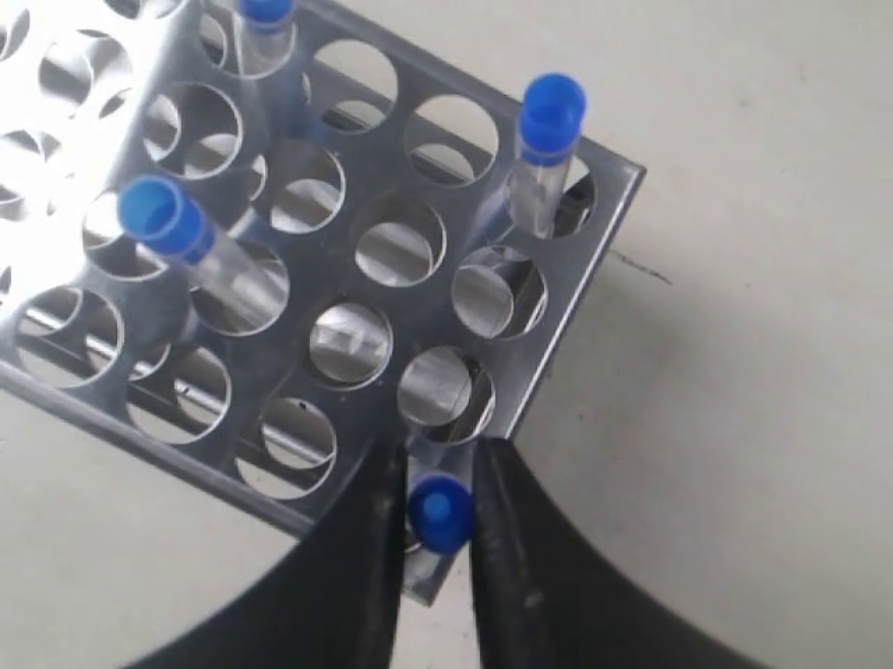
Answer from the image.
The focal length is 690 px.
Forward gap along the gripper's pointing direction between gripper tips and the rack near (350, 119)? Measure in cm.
approximately 6.7 cm
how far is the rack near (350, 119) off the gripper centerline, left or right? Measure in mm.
left: 21 mm
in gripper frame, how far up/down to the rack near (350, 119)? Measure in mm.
up: 56 mm
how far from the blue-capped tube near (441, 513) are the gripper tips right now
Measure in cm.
approximately 1.1 cm
